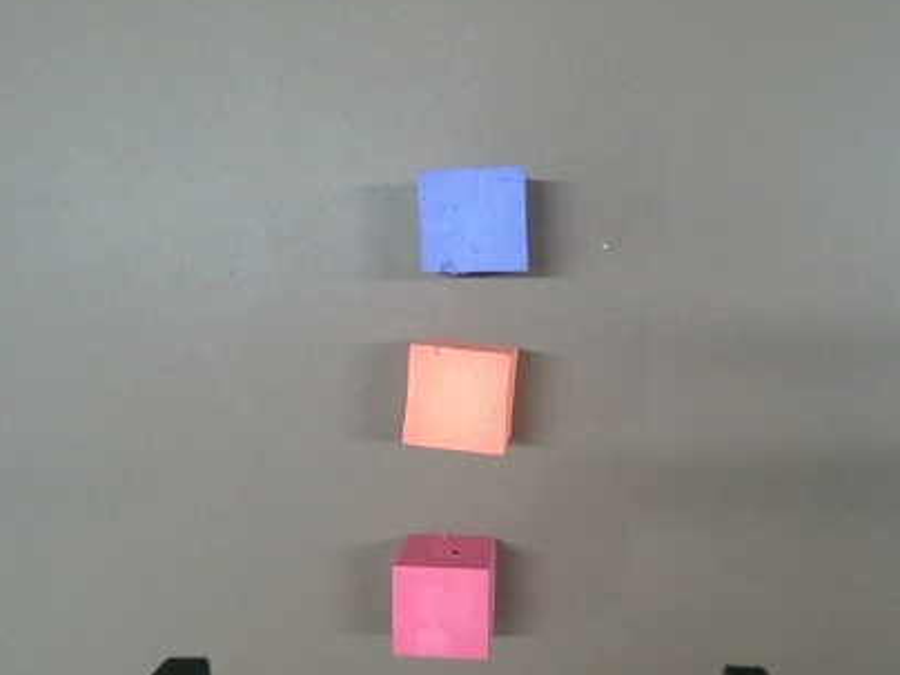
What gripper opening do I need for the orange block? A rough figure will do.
Around 6 cm across.
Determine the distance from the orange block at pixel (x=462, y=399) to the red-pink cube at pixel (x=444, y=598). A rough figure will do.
Roughly 12 cm in a straight line.
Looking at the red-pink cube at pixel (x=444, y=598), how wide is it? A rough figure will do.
Something like 6 cm.
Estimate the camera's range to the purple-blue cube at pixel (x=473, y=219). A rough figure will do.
Depth: 50 cm.
